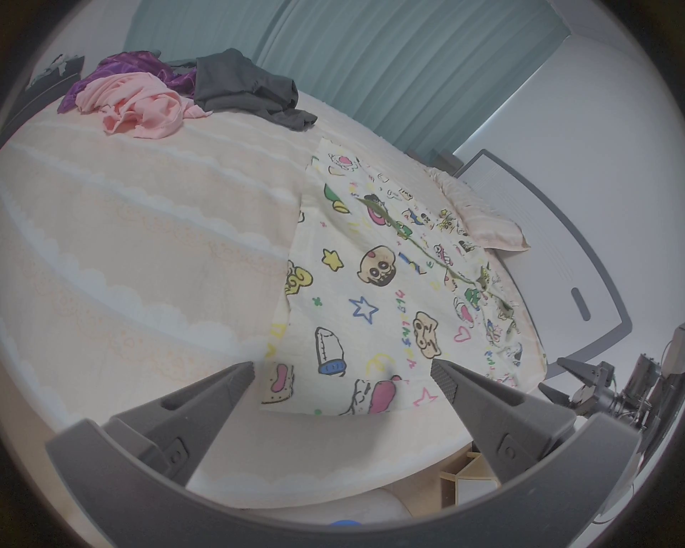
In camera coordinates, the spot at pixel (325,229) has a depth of eighteen centimetres.
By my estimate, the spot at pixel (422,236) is thirty centimetres from the camera.
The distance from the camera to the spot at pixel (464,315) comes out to twenty-five centimetres.
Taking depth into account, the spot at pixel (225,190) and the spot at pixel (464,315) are thirty-four centimetres apart.
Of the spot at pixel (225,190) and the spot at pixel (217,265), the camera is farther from the spot at pixel (225,190).
